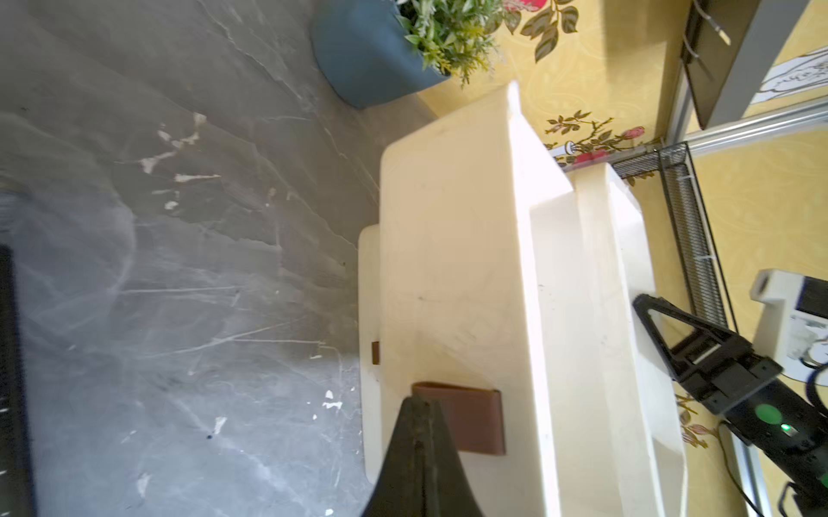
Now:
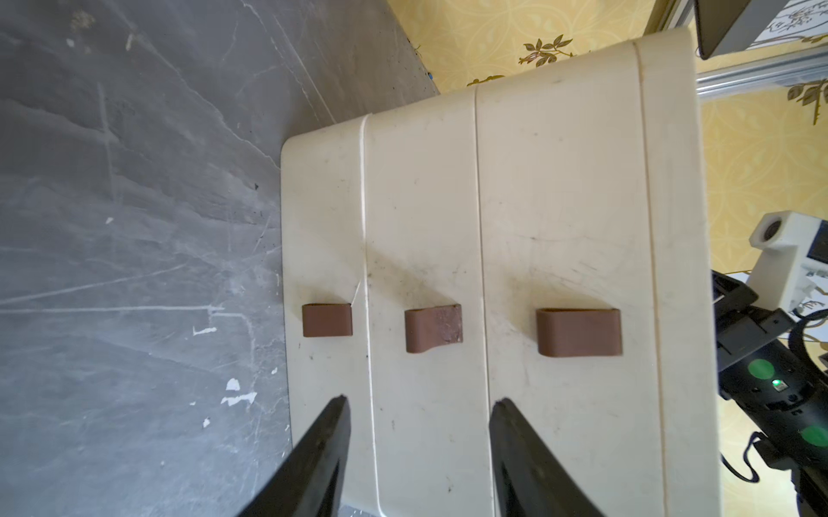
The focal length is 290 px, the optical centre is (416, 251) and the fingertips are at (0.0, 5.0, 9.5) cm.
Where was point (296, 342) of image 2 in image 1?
[367, 368]
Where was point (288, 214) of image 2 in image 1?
[363, 280]
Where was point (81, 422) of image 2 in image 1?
[262, 403]
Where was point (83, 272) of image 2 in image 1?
[266, 320]
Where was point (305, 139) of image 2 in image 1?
[373, 228]
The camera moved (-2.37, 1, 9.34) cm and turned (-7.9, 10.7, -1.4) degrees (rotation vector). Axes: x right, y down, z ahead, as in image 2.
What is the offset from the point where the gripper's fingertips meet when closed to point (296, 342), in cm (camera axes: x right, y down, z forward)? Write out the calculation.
In image 1: (367, 368)
Lens distortion: small, but non-square pixels can throw off triangulation
Depth ≈ 21.5 cm
Right of the camera ≈ -8.9 cm
Down from the camera ≈ 6.4 cm
From the fingertips = (right, down, depth) - fingertips = (-8.9, 6.4, 21.5) - (0.0, 5.0, 9.5) = (-8.9, 1.4, 12.0) cm
Between the fingers? no
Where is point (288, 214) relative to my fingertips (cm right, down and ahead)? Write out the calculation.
In image 1: (363, 280)
Lens distortion: small, but non-square pixels can throw off triangulation
Depth ≈ 21.8 cm
Right of the camera ≈ -9.6 cm
Down from the camera ≈ -2.6 cm
From the fingertips = (right, down, depth) - fingertips = (-9.6, -2.6, 21.8) - (0.0, 5.0, 9.5) = (-9.6, -7.6, 12.3) cm
Between the fingers? no
